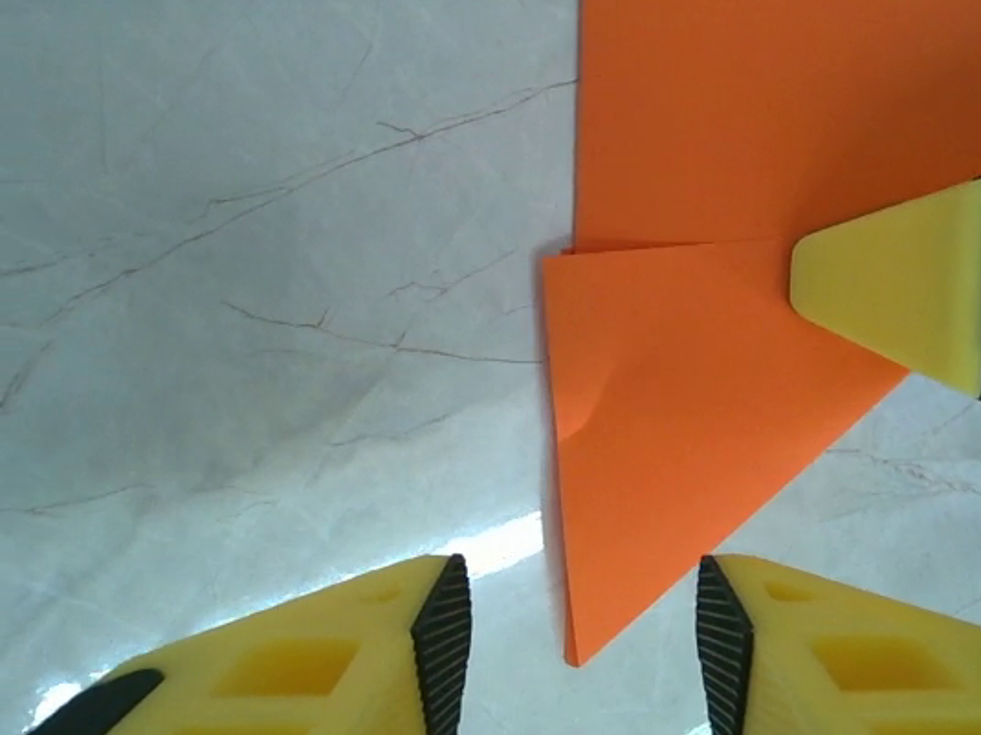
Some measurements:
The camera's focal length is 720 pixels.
Say whether the orange sheet located at column 816, row 52 is less than 0.07 meters from the pincer tips.
A) Yes B) No

B

